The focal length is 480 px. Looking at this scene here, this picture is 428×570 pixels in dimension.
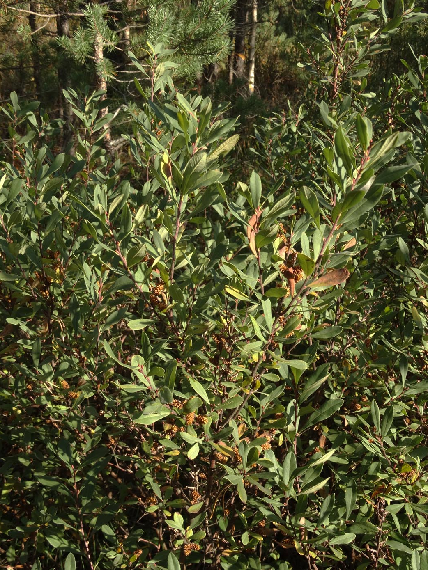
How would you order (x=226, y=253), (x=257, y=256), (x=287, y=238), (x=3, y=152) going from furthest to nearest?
(x=3, y=152), (x=226, y=253), (x=287, y=238), (x=257, y=256)

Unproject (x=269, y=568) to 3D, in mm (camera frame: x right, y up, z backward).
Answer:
(162, -826, -1403)

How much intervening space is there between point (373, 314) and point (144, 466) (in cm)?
85

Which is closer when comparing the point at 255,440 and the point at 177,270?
the point at 255,440

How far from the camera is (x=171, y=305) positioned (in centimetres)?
113

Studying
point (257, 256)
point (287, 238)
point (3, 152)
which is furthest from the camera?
point (3, 152)

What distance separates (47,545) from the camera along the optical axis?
5.83 ft

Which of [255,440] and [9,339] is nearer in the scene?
[255,440]

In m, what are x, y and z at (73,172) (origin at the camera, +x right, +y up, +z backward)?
(-0.43, 0.34, -1.47)

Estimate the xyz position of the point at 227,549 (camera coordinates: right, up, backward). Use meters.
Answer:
(0.04, -0.77, -1.40)

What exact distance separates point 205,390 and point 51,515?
0.71 m

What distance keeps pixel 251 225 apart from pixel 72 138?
13.5 feet

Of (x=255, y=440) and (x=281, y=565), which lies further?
(x=281, y=565)

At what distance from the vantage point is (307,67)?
7.38 feet

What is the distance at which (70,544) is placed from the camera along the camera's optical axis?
1520 millimetres

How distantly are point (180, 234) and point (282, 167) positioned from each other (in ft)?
4.17

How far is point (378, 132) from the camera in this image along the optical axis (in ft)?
7.44

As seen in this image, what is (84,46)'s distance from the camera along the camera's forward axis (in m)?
4.06

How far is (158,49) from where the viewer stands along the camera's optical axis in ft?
4.67

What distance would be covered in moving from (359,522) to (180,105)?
1111 mm

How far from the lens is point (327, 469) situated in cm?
168

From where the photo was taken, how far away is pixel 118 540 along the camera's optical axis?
5.14 feet

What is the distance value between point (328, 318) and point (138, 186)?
2.21 metres
